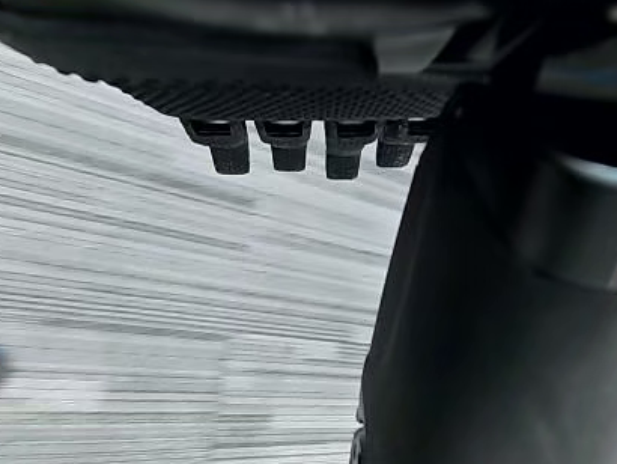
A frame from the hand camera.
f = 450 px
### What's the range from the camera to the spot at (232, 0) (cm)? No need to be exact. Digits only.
4

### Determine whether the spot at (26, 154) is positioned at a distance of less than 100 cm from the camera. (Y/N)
Y

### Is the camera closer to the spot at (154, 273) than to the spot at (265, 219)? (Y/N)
Y

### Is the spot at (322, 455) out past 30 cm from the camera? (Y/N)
Y

